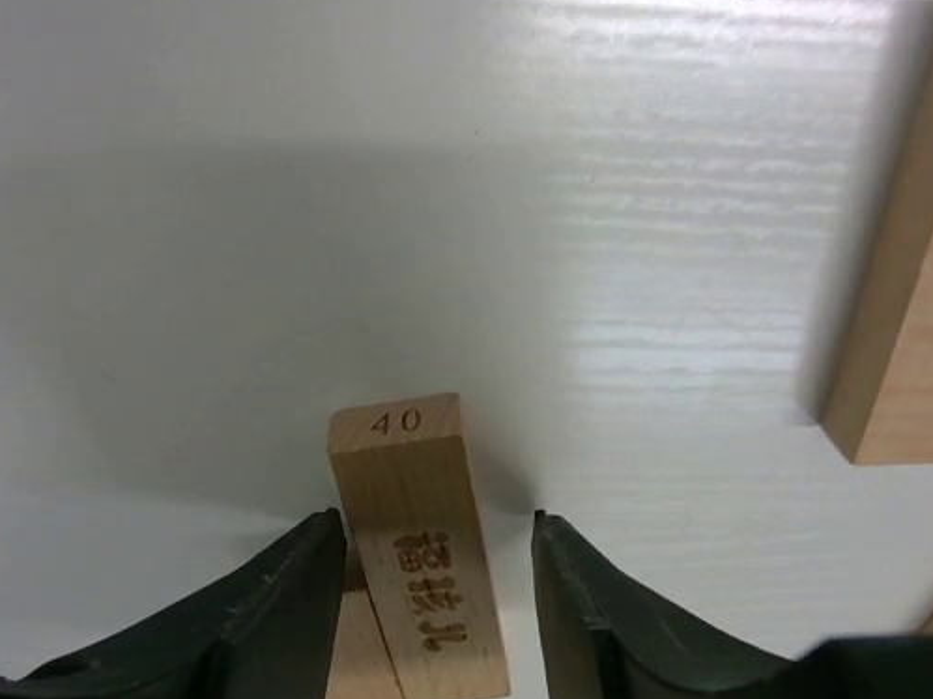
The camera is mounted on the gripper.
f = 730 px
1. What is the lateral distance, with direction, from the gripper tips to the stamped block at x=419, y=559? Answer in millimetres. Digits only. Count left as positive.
2
